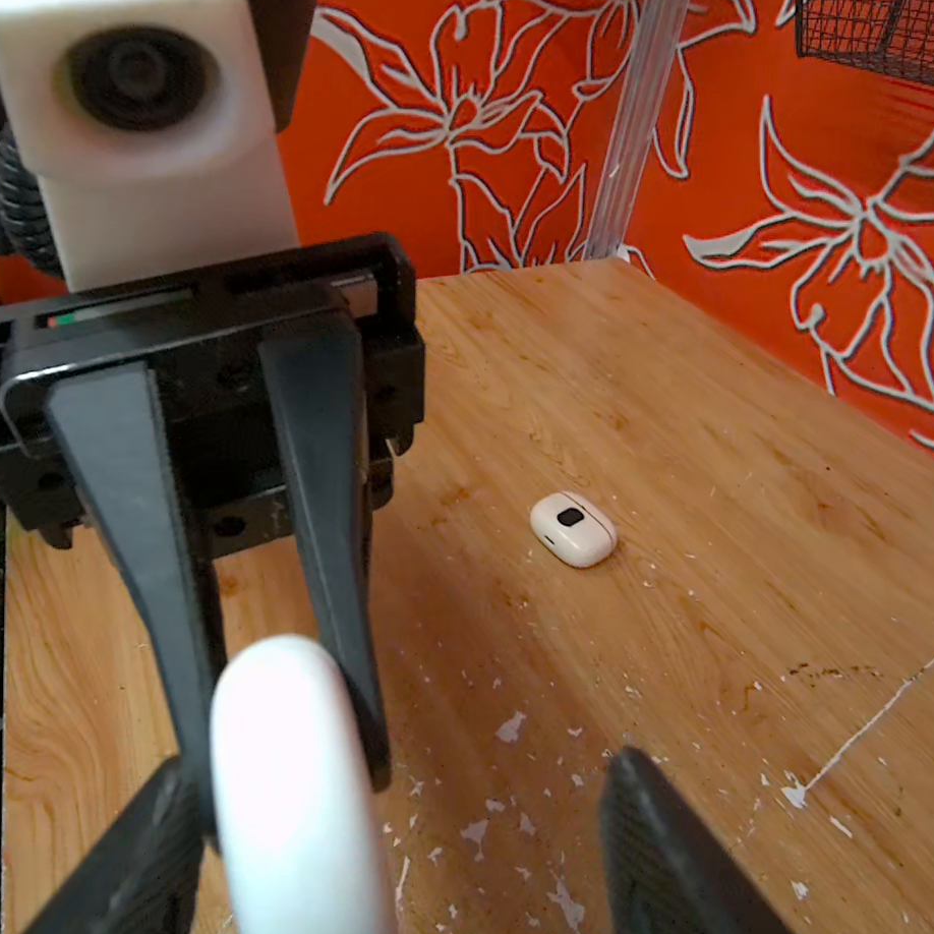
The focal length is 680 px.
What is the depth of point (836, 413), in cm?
63.8
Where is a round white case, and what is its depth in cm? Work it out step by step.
Location: (296, 820)
Opposite edges: (220, 851), (373, 818)
Span in pixels = √((373 − 220)² + (851 − 818)²) = 157 px
Actual span ≈ 2.1 cm
Distance from the camera = focal length × actual span / span in pixels = 680 × 2.1 / 157 = 9.1 cm
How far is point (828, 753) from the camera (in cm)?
35.6
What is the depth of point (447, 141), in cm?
77.8
